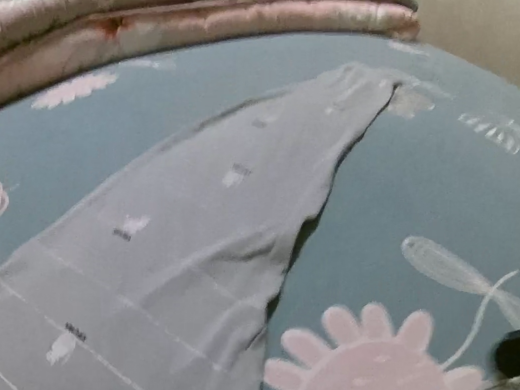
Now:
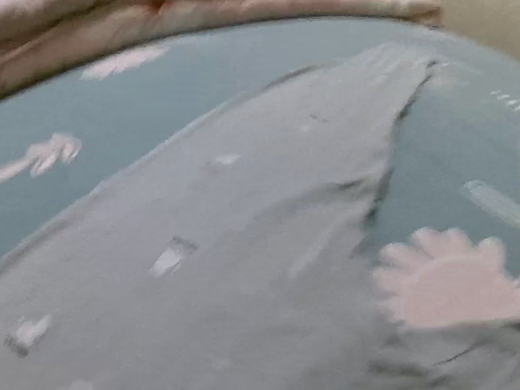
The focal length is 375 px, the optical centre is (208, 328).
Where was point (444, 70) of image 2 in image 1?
[408, 93]
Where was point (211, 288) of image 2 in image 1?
[94, 382]
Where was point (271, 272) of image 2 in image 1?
[152, 366]
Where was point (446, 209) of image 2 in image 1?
[371, 276]
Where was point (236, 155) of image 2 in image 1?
[147, 218]
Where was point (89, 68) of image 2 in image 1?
[42, 95]
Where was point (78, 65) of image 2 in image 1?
[33, 92]
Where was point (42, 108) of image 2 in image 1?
out of view
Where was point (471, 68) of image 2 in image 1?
[441, 88]
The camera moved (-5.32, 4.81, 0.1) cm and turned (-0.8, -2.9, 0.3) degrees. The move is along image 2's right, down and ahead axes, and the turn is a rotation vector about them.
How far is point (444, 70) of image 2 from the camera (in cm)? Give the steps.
Same point in image 1: (408, 93)
Lens distortion: too large to triangulate
Depth by eye ≈ 40.0 cm
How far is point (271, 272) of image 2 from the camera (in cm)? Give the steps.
Same point in image 1: (152, 366)
Lens distortion: small
Corrected for the turn = (152, 366) rotated by (0.8, 2.9, -0.3) degrees = (172, 361)
Disparity in x = 172 - 271 = -99 px
Pixels from centre = 172 - 208 = -36 px
Depth = (focal length · move right - pixels from centre · move ahead) / disparity = (375 · (-5.32) - (-36) · 0.1) / (-99) = (-1995 - (-3.6)) / (-99) = -1991.4 / (-99) = 20.1 cm
